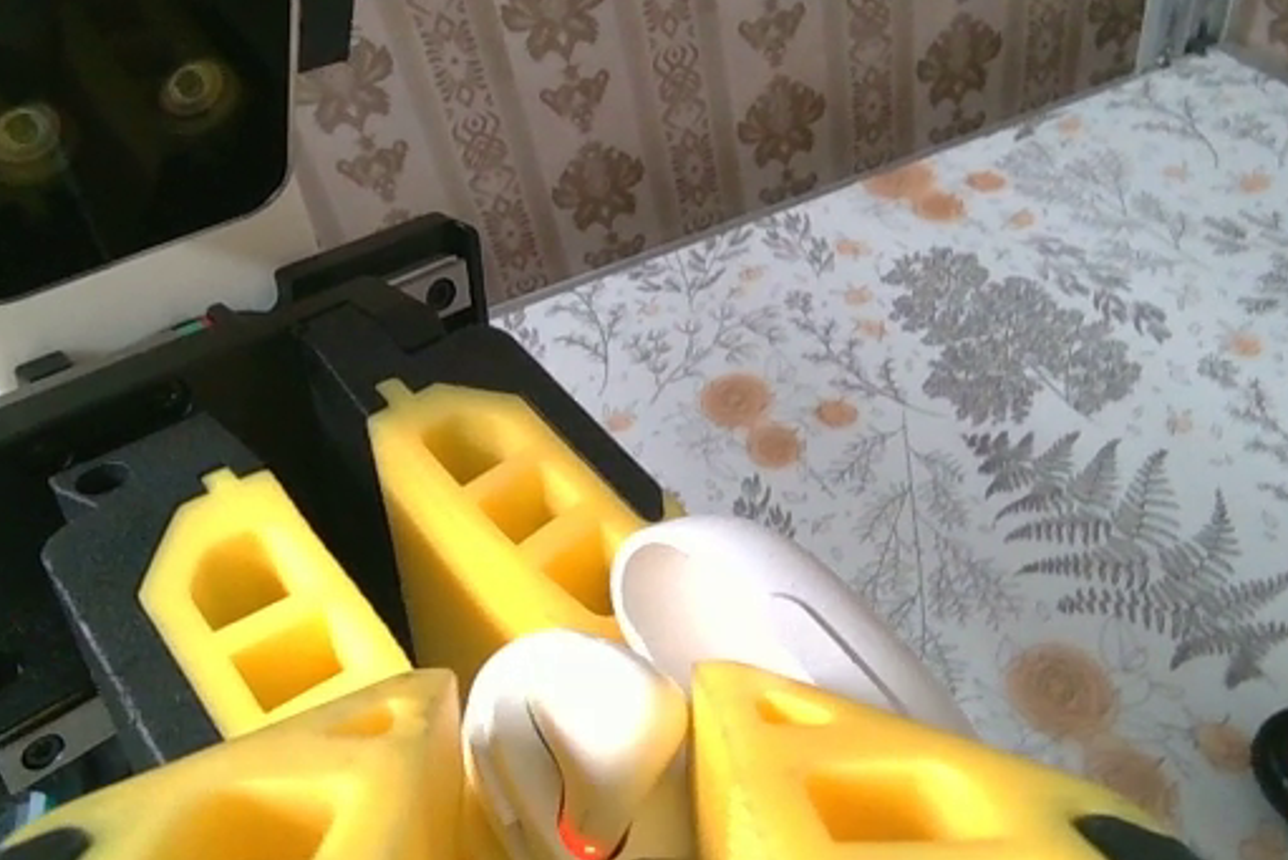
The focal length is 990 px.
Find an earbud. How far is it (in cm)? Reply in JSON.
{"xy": [608, 717], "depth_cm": 8.6}
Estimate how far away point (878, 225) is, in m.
0.631
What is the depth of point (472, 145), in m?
0.659
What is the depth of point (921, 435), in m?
0.504
